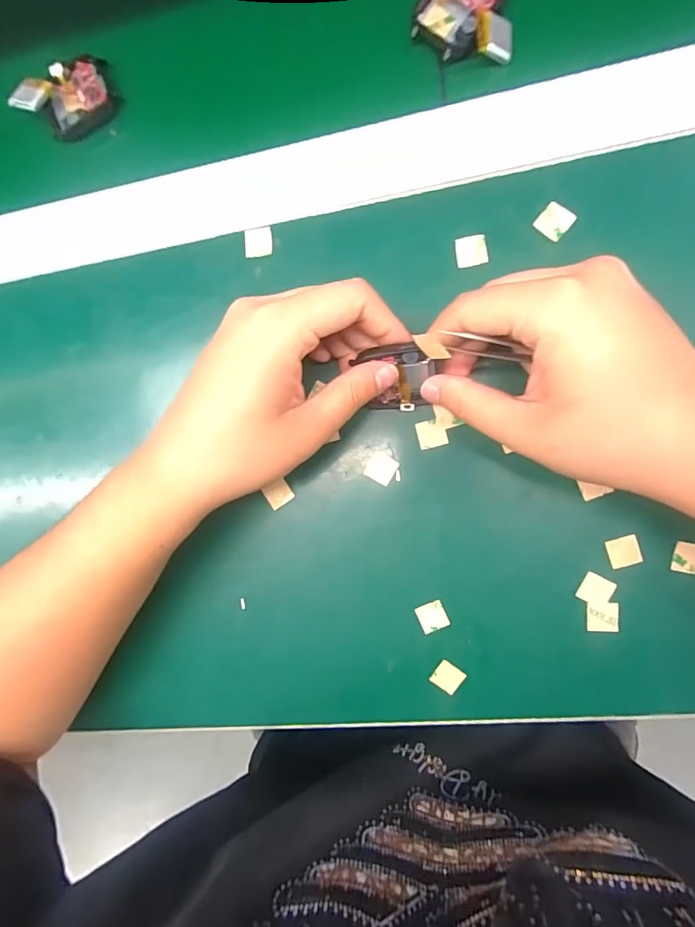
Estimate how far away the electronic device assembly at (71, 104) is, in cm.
27.9
